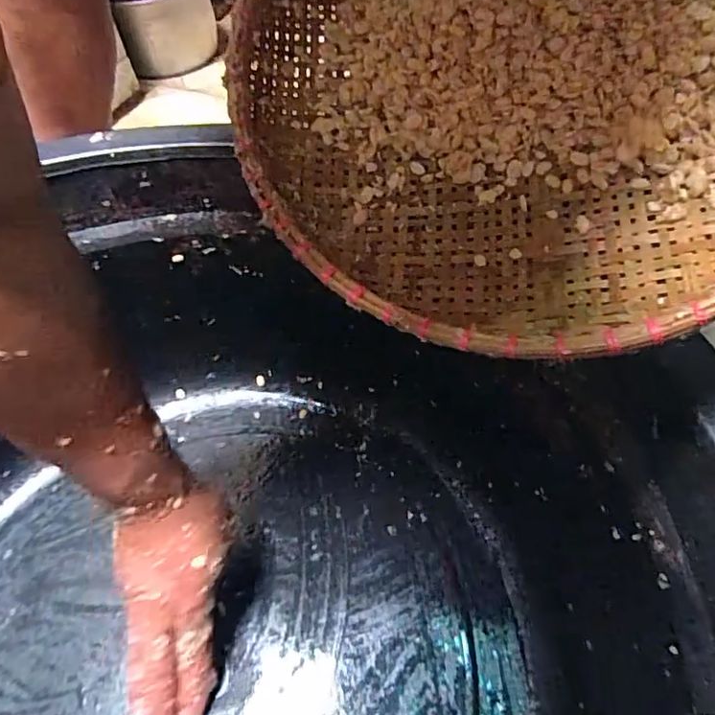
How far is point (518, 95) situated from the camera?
12.00 inches

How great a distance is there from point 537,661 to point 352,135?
0.405m

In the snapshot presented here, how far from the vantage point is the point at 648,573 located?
319 millimetres

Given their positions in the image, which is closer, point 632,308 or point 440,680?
point 632,308

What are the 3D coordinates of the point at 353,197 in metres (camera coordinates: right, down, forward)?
(-0.001, -0.103, 0.342)

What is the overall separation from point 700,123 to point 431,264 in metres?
0.164

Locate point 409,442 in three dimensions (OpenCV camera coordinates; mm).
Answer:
(55, 76, 557)

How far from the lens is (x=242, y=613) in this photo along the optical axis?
0.499m

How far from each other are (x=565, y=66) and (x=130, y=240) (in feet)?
1.228

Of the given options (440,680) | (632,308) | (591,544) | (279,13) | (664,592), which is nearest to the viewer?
(632,308)

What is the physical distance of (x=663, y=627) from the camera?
0.999ft

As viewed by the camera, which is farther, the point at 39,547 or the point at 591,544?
the point at 39,547

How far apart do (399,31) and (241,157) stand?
12.4 cm

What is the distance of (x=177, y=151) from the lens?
0.456 meters

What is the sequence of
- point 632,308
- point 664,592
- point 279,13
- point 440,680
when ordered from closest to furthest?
point 632,308, point 664,592, point 279,13, point 440,680

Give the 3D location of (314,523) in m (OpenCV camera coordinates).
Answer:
(-0.033, 0.142, 0.534)

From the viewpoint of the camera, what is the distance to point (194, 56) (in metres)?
1.019

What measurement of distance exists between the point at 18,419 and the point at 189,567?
16.3cm

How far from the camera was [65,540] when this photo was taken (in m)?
0.545

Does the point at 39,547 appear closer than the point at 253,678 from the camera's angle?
No

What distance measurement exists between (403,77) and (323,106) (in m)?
0.057

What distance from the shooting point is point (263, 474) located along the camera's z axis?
0.566m

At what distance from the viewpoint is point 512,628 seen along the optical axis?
468 millimetres
